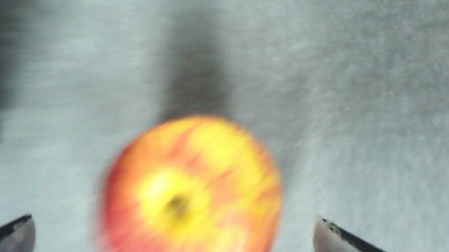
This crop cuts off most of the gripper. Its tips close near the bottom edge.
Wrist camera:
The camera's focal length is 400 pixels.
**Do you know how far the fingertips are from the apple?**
2 cm

